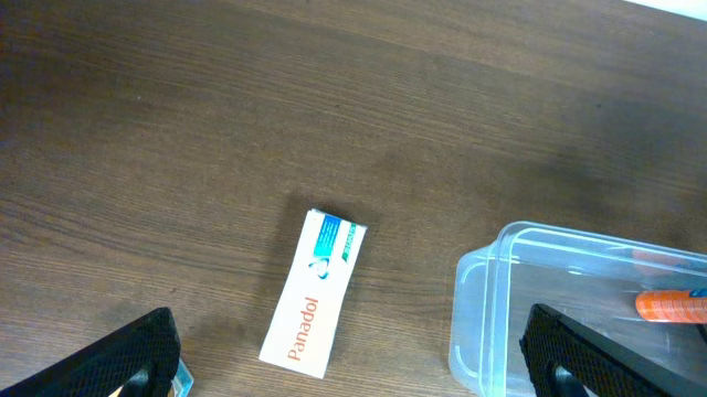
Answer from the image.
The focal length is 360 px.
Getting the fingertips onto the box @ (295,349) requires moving 4 cm left, 15 cm down and 12 cm forward.
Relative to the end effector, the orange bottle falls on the right.
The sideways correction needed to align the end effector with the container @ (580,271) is 22 cm right.
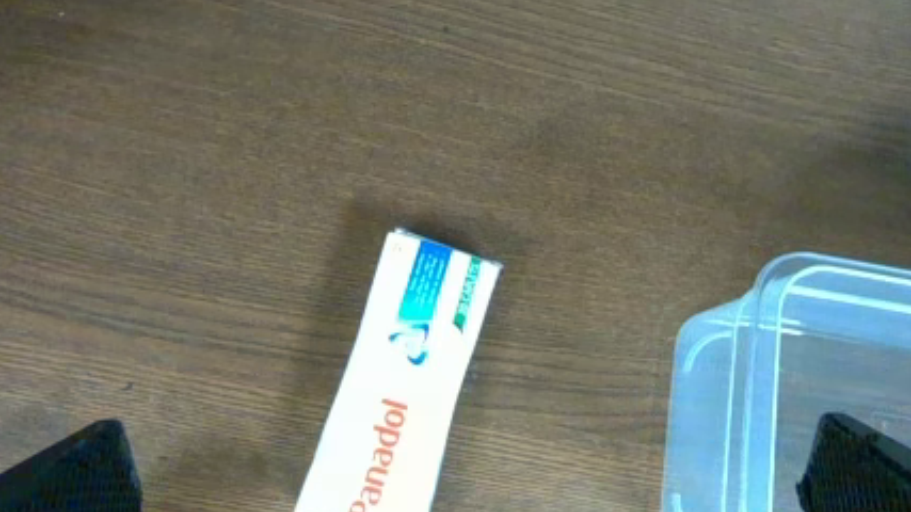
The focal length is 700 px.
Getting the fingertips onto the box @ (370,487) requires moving 4 cm left, 14 cm down and 12 cm forward.
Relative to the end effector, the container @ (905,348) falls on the right.
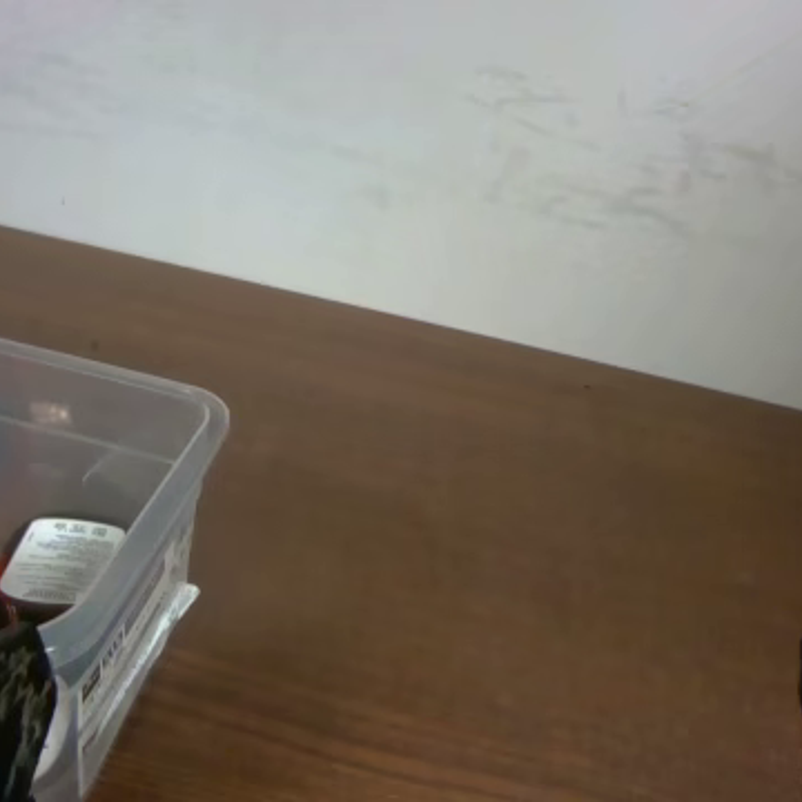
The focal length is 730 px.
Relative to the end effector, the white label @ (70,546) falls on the left.
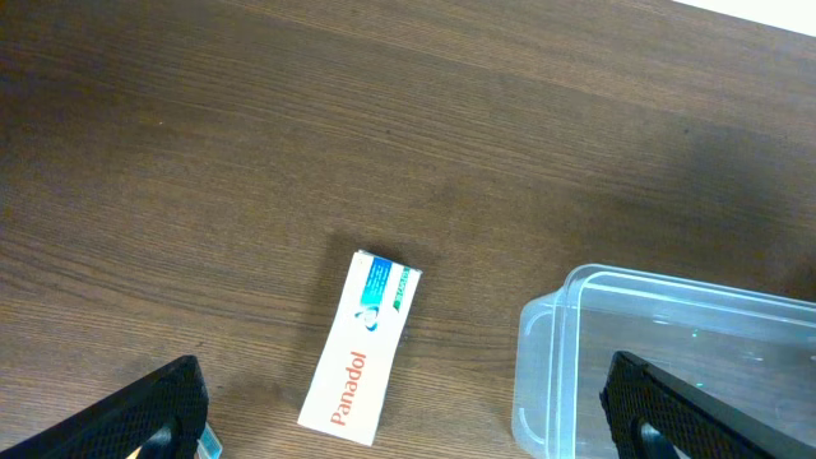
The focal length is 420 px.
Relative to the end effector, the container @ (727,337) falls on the right.
